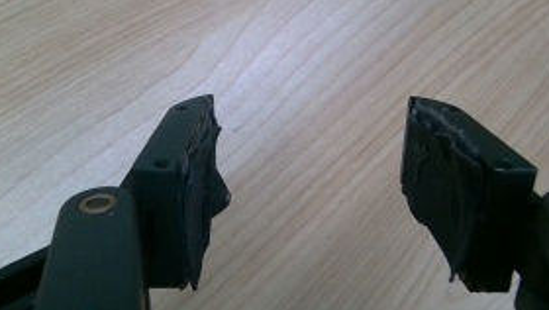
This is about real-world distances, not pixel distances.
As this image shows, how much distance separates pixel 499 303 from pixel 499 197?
0.10 metres

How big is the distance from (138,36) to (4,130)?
55 millimetres

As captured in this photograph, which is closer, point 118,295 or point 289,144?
point 118,295

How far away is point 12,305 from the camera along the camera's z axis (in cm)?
6.6

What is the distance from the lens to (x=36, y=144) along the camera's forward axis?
13.9 cm

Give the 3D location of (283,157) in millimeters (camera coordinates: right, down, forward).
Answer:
(3, 1, 154)

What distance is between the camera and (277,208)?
150mm

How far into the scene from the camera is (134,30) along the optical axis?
0.15 metres

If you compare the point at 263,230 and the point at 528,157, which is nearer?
the point at 263,230

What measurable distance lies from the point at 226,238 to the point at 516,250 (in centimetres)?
9.0

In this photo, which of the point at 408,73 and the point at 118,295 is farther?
the point at 408,73

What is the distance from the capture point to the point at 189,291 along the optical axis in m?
0.14

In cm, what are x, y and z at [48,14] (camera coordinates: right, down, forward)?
(-8.2, -5.1, 15.0)

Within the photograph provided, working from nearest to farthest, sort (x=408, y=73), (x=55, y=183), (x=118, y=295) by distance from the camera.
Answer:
(x=118, y=295), (x=55, y=183), (x=408, y=73)

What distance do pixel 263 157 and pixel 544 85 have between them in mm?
129

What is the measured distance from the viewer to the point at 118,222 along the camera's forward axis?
0.221 feet

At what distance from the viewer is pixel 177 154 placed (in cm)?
7.9

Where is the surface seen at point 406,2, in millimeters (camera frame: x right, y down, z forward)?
(57, -66, 181)

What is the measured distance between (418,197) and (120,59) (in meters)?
0.11

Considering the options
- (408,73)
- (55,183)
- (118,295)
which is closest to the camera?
(118,295)

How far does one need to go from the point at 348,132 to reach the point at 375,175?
0.02 m

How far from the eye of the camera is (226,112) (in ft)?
0.51

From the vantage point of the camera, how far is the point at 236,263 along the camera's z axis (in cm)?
14.3
